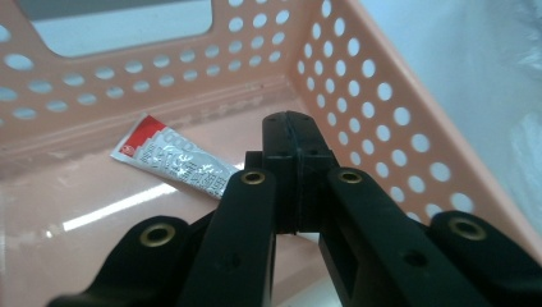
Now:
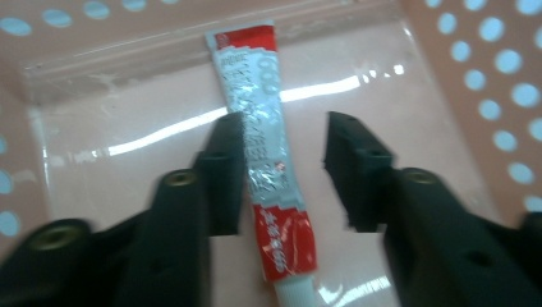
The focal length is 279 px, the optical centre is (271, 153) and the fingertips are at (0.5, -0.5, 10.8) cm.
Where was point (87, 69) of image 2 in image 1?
[46, 148]
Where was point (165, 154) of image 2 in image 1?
[112, 230]
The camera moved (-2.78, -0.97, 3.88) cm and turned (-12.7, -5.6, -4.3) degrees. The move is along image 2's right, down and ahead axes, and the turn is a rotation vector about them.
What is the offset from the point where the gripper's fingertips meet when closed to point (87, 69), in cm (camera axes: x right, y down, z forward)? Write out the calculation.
Match in image 1: (46, 148)
Lens distortion: small
Corrected for the turn = (46, 148) rotated by (12.7, 5.6, 4.3) degrees = (84, 72)
Shift in x = 84 − 87 = -3 px, too small to triangulate
Estimated depth ≈ 12.8 cm
Right of the camera = (x − centre x) × depth / focal length = (87 − 271) × 12.8 / 279 = -8.4 cm
Down from the camera = (y − centre y) × depth / focal length = (69 − 153) × 12.8 / 279 = -3.9 cm
Offset = (right, down, depth) − fingertips = (-8.4, -3.9, 12.8) − (0.5, -0.5, 10.8) = (-8.9, -3.4, 2.0) cm
Between the fingers? no
